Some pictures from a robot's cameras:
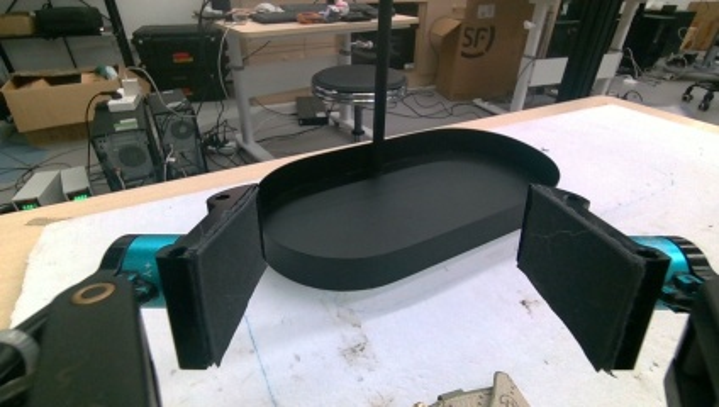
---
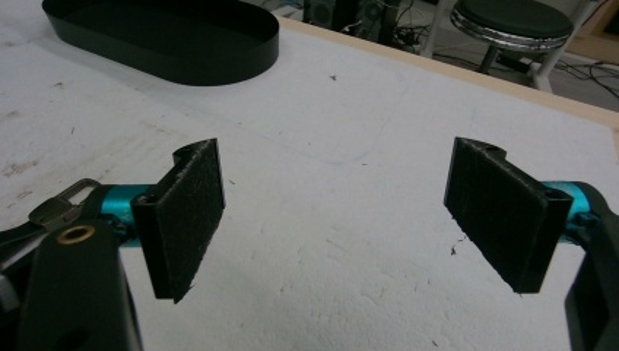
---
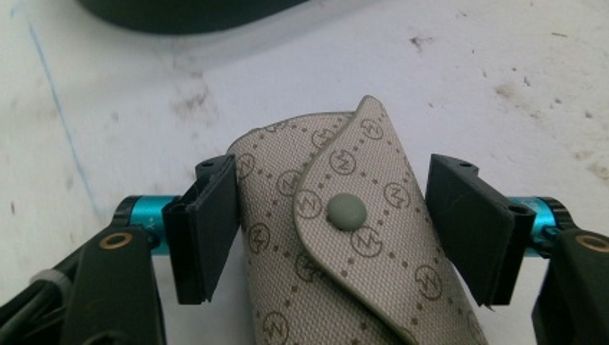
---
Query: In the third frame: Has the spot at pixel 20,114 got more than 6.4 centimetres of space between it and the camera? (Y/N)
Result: Y
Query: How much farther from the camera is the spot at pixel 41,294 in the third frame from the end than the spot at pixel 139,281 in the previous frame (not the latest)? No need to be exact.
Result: 7 centimetres
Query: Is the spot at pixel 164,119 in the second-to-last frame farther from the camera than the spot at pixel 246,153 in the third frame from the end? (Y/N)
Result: N
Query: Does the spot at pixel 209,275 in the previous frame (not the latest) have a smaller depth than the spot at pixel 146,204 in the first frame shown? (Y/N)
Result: Y
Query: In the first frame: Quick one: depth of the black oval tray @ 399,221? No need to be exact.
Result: 33 centimetres
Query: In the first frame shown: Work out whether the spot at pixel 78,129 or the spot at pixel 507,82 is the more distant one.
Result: The spot at pixel 507,82
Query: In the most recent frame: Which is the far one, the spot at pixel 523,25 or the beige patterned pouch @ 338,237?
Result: The spot at pixel 523,25
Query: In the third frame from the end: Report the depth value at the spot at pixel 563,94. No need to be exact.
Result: 143 centimetres
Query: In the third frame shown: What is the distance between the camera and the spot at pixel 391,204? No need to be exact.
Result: 8 centimetres
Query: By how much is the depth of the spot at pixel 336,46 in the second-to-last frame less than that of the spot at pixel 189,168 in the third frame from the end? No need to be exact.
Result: 117 centimetres
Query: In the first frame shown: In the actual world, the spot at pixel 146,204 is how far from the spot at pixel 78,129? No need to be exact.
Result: 238 centimetres
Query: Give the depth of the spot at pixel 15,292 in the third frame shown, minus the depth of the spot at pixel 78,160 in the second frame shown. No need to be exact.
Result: -14 centimetres
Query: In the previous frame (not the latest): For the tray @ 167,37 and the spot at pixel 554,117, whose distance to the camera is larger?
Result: The tray @ 167,37
